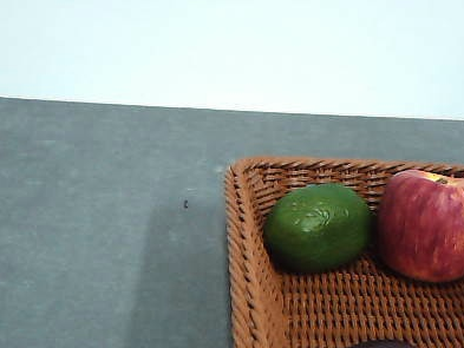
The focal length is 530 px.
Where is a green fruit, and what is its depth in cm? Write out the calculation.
Pixel: (318, 224)
Edge pixels: (266, 241), (369, 215)
Size in pixels = √((369 − 266)² + (241 − 215)²) = 106 px
Real size ≈ 7.1 cm
Depth = focal length × real size / size in pixels = 530 × 7.1 / 106 = 35.5 cm
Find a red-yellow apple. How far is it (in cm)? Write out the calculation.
Pixel: (433, 217)
Edge pixels: (423, 279), (441, 176)
Size in pixels = √((441 − 423)² + (279 − 176)²) = 105 px
Real size ≈ 6.7 cm
Depth = focal length × real size / size in pixels = 530 × 6.7 / 105 = 33.8 cm
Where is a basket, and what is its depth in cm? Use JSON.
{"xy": [292, 319], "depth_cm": 32.4}
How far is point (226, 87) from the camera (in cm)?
70.0
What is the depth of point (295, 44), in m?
0.67
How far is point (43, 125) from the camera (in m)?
0.62
